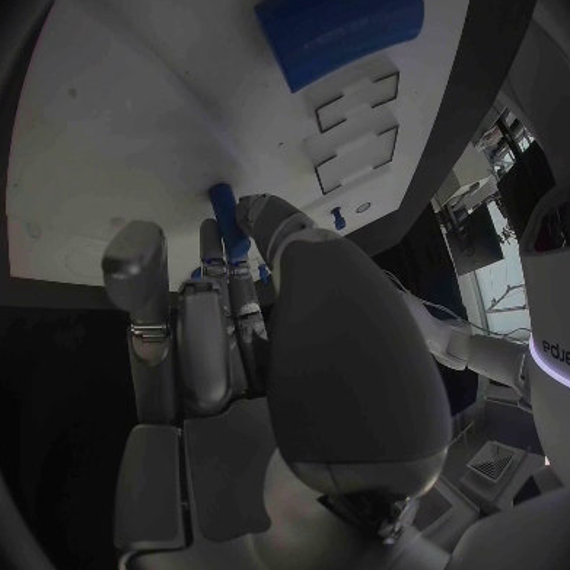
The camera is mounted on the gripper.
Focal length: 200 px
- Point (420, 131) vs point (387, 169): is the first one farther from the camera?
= No.
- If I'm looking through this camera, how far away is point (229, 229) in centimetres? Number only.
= 11.9
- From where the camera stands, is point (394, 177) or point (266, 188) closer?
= point (266, 188)
